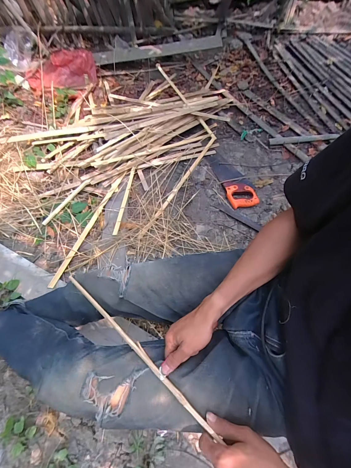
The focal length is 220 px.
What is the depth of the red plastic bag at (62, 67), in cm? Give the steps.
Edges: (26, 75), (96, 70)
Actual span ≈ 39.7 cm
Span in the image = √((96 - 26)² + (75 - 70)²) = 70 px
Depth = focal length · actual span / span in the image = 220 · 39.7 / 70 = 124.8 cm
